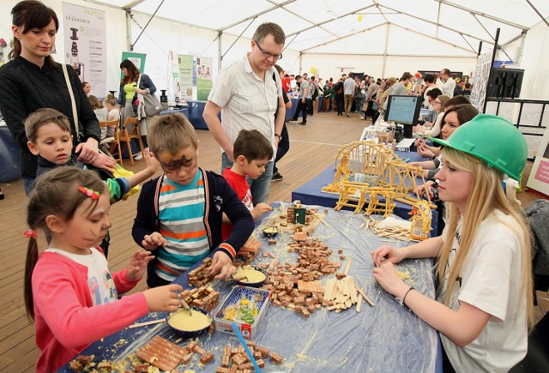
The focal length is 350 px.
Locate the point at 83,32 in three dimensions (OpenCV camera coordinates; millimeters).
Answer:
(-4439, -3591, 8172)

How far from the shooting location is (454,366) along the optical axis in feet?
4.83

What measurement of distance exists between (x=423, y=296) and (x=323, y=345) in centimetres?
51

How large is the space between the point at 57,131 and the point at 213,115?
119 centimetres

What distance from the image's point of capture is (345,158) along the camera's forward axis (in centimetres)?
329

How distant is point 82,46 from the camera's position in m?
8.23

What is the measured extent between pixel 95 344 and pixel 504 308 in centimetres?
149

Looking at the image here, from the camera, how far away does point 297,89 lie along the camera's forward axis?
58.5ft

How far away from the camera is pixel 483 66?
7.43 m

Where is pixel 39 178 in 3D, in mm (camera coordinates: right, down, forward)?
(-866, -29, 1298)

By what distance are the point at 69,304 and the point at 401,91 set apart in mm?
9119

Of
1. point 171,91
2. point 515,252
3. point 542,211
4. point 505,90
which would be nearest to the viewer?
point 515,252

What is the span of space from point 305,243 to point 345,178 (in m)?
1.27

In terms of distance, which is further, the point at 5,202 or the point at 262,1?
the point at 262,1

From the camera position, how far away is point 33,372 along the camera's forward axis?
229cm

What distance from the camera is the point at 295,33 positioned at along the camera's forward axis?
64.6ft

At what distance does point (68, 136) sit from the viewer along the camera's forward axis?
2.04 meters

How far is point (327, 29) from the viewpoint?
70.3 feet

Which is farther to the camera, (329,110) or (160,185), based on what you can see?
(329,110)

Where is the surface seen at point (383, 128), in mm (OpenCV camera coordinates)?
(2057, -1097, 6609)

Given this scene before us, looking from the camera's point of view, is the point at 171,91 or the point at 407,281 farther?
the point at 171,91

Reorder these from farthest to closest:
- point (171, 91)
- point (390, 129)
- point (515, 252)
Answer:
point (171, 91) → point (390, 129) → point (515, 252)

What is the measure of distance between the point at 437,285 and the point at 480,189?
2.17ft
